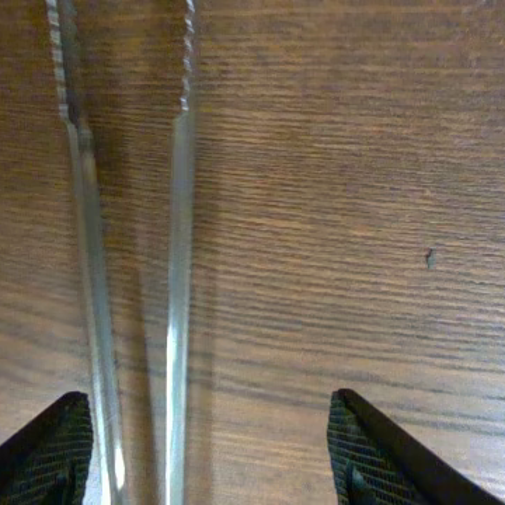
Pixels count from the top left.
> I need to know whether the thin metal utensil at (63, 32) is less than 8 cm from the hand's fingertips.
no
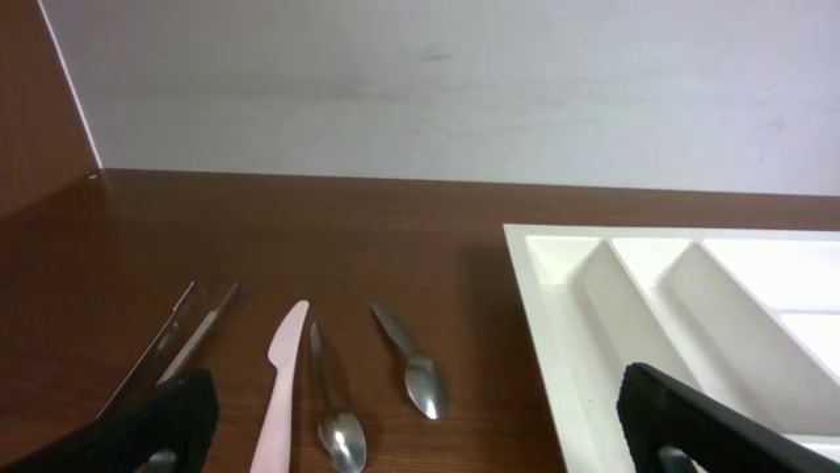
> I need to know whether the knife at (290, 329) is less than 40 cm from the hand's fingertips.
yes
